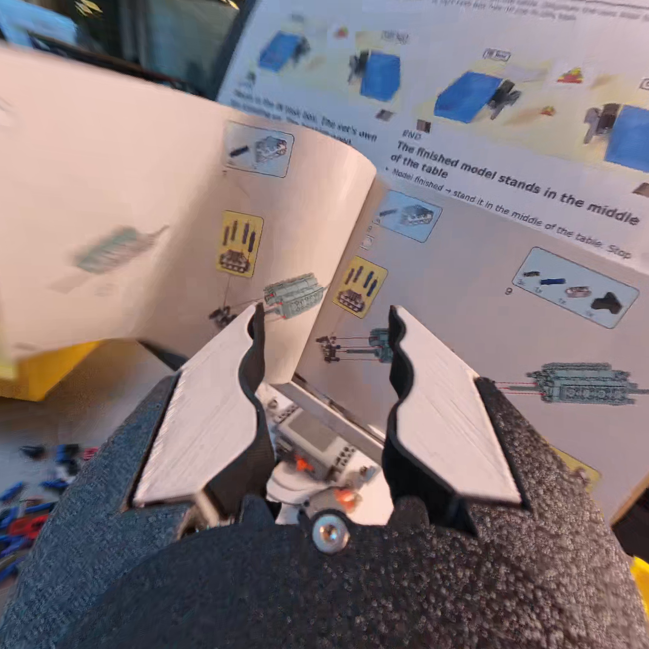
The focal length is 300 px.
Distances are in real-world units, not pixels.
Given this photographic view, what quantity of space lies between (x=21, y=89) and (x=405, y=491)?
201 millimetres

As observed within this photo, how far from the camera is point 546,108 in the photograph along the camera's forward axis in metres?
0.152

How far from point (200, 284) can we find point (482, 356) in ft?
0.532

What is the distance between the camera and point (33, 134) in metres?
0.135

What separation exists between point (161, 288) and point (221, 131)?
3.71 inches

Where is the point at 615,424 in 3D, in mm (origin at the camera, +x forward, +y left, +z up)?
(136, -134, -47)

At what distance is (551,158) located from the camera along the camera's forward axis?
14.9 cm

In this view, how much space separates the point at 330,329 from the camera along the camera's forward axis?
0.599 ft

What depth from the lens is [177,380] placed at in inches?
3.56

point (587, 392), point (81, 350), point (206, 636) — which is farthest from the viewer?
point (81, 350)

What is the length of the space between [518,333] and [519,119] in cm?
10.7

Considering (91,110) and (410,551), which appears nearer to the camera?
(410,551)

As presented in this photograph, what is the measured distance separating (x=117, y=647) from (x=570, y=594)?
0.219 feet

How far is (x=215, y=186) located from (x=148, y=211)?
1.49 inches

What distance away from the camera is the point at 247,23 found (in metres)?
0.226

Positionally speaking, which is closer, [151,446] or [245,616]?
[245,616]

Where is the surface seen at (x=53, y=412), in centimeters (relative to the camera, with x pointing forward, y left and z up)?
(30.1, 26.8, -8.8)

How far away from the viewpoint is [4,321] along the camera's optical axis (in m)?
0.146

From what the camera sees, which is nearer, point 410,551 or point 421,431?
point 410,551

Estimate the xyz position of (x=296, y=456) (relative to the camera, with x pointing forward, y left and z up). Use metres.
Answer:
(0.297, 0.029, -0.133)

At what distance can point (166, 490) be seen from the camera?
61mm

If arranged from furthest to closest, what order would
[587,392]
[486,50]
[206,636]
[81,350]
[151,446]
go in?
[81,350] > [486,50] > [587,392] > [151,446] > [206,636]

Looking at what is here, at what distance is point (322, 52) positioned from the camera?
0.663ft
